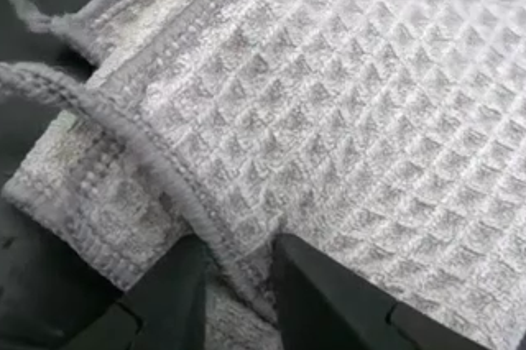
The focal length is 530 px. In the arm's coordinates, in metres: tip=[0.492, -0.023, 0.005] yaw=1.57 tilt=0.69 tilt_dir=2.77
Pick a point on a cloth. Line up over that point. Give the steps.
Cloth: at (369, 55)
Where the gripper would land: (240, 261)
Gap right in the image ~ 0.033 m
Gap up in the image ~ 0.050 m
Image right, in the arm's axes = (cos(yaw), sin(yaw)) = (cos(1.57), sin(1.57)) = (0.001, 1.000)
Image up, in the arm's axes = (-sin(yaw), cos(yaw)) = (-1.000, 0.001)
Move = gap right * image right + gap up * image up = 0.033 * (0.001, 1.000) + 0.050 * (-1.000, 0.001) = (-0.050, 0.033) m
Goal = tip + move = (0.492, -0.023) + (-0.050, 0.033) = (0.442, 0.010) m
Distance to move = sqrt((-0.050)**2 + 0.033**2) = 0.060 m
Already lined up (within 0.02 m)? 0.060 >= 0.02, so no
